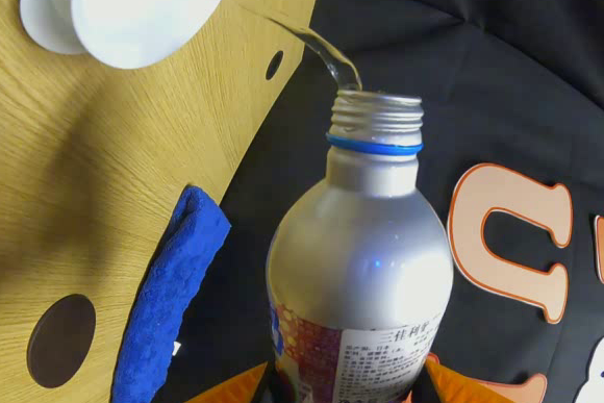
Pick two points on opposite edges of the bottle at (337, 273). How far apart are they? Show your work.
True span ~ 5.2 cm
Edges: (266, 281), (452, 262)
Span in the image = sqrt((452 - 266)**2 + (281 - 262)**2) = 187 px
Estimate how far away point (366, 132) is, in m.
0.080
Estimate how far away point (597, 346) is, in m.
0.524
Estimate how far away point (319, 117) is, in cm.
51.1
